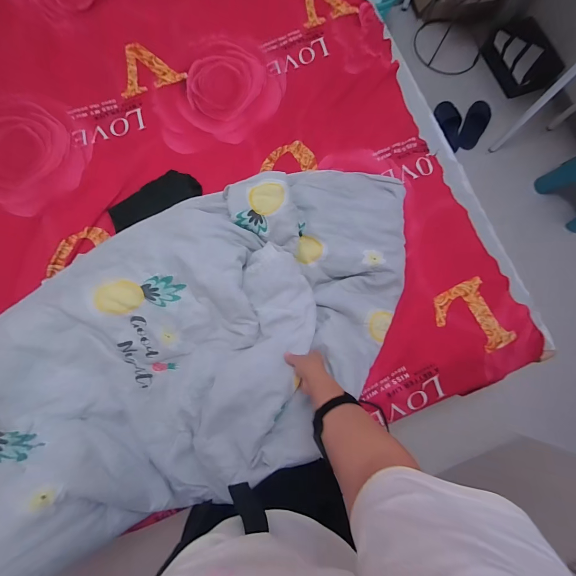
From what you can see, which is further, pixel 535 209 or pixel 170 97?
pixel 535 209

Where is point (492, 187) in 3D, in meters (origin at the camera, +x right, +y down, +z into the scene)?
(1.007, -0.495, 1.457)

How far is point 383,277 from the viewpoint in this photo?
0.702 meters

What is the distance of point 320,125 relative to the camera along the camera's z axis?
0.851 meters

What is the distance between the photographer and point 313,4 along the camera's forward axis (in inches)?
36.01

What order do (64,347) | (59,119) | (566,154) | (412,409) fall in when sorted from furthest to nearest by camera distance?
(566,154) > (59,119) > (412,409) > (64,347)

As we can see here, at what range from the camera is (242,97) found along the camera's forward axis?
0.854 meters

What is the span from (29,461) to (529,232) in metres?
1.959

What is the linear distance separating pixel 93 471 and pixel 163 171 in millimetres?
719

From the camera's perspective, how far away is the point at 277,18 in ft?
2.977

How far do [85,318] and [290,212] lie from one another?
1.599 ft

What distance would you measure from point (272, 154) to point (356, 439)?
0.736 meters

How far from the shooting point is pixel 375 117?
2.805 feet

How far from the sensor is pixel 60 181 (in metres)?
0.796

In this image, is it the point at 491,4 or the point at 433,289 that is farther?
the point at 491,4

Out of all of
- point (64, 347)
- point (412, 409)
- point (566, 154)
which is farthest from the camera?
point (566, 154)

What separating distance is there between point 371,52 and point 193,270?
0.848 m

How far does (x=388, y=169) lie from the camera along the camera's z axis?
824mm

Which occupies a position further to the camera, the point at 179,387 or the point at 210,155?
the point at 210,155

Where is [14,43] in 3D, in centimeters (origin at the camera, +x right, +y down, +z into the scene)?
(-82.1, -73.3, 88.8)

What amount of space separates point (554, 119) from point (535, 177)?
29.8 cm

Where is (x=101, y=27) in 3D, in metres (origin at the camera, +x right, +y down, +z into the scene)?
(-0.557, -0.777, 0.885)

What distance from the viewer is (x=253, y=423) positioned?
58.7 centimetres
